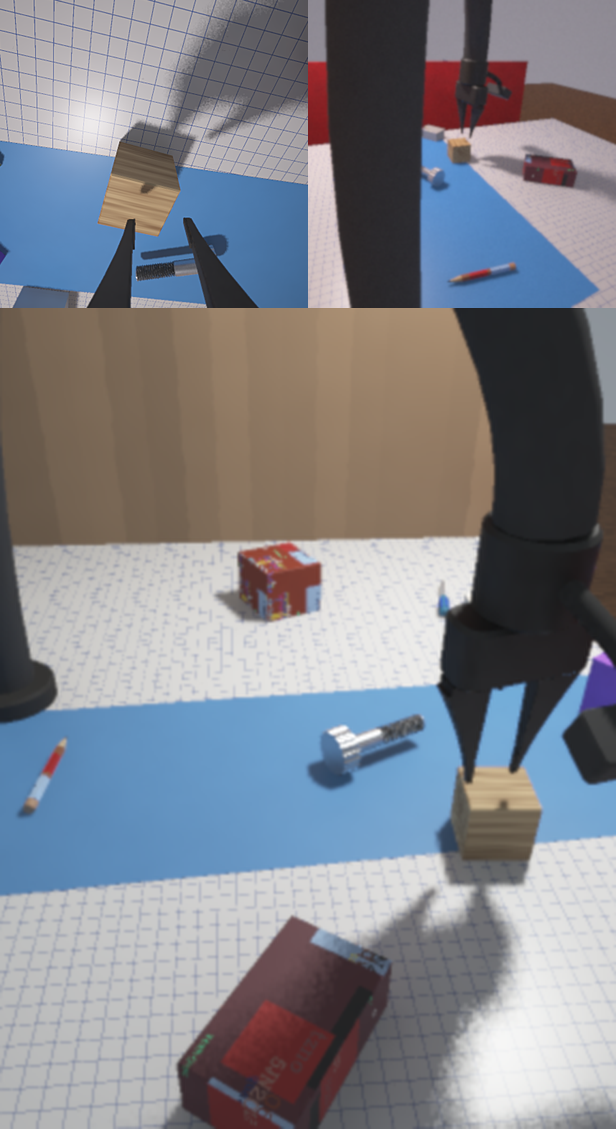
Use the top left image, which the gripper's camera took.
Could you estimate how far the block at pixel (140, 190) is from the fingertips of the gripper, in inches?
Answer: Roughly 0.9 in.
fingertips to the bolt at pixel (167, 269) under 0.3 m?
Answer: yes
